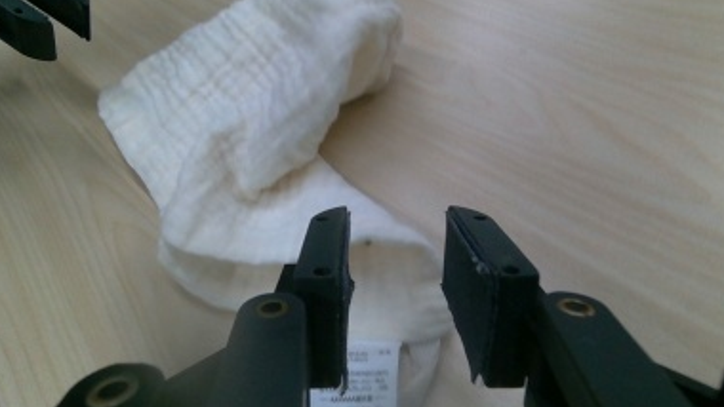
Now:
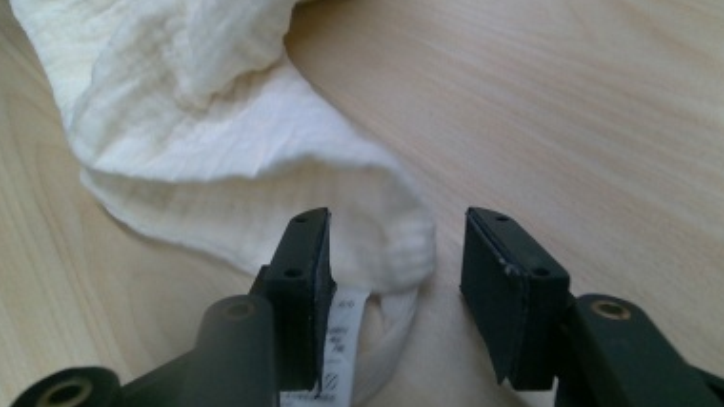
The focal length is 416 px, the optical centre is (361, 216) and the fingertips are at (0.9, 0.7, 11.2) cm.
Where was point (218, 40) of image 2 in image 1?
[271, 153]
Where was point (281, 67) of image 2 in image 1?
[315, 163]
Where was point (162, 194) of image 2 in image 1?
[227, 272]
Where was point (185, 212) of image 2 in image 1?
[246, 285]
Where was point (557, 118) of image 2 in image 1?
[539, 207]
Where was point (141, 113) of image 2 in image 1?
[215, 206]
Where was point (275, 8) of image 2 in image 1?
[316, 128]
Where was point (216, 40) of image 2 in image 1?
[270, 153]
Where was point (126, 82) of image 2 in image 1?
[204, 183]
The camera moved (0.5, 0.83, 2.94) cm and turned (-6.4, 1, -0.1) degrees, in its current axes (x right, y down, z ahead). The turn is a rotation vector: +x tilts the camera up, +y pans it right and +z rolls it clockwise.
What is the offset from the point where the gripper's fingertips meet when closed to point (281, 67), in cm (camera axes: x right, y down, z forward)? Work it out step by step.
In image 1: (315, 163)
Lens distortion: small
Corrected for the turn = (315, 163) rotated by (6.4, -1, 0.1) degrees = (307, 115)
Shift in y = 115 - 67 = 48 px
Pixels from centre = 115 - 216 = -101 px
Depth = (focal length * move down - pixels from centre * move ahead) / shift = (416 * 0.83 - (-101) * 2.94) / 48 = (345.28 - (-296.94)) / 48 = 642.22 / 48 = 13.4 cm
Right of the camera = (x - centre x) * depth / focal length = (281 - 361) * 13.4 / 416 = -2.6 cm
Down from the camera = (y - centre y) * depth / focal length = (67 - 216) * 13.4 / 416 = -4.8 cm
Offset = (right, down, depth) - fingertips = (-2.6, -4.8, 13.4) - (0.9, 0.7, 11.2) = (-3.5, -5.5, 2.2) cm
If I closed now, would that point be between the fingertips? no
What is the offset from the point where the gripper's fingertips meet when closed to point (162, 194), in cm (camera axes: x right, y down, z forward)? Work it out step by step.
In image 1: (227, 272)
Lens distortion: small
Corrected for the turn = (227, 272) rotated by (6.4, -1, 0.1) degrees = (220, 225)
Shift in x = 220 - 162 = 58 px
Pixels from centre = 220 - 361 = -141 px
Depth = (focal length * move right - pixels from centre * move ahead) / shift = (416 * 0.5 - (-141) * 2.94) / 58 = (208 - (-414.54)) / 58 = 622.54 / 58 = 10.7 cm
Right of the camera = (x - centre x) * depth / focal length = (162 - 361) * 10.7 / 416 = -5.1 cm
Down from the camera = (y - centre y) * depth / focal length = (194 - 216) * 10.7 / 416 = -0.6 cm
Offset = (right, down, depth) - fingertips = (-5.1, -0.6, 10.7) - (0.9, 0.7, 11.2) = (-6.0, -1.3, -0.5) cm
If I closed now, would that point be between the fingertips? no
